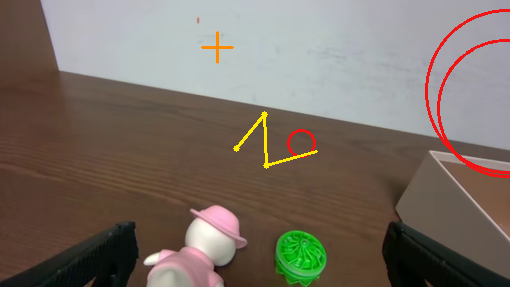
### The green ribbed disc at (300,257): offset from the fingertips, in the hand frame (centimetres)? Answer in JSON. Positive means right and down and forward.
{"right_cm": 4.3, "down_cm": 13.8, "forward_cm": 10.8}

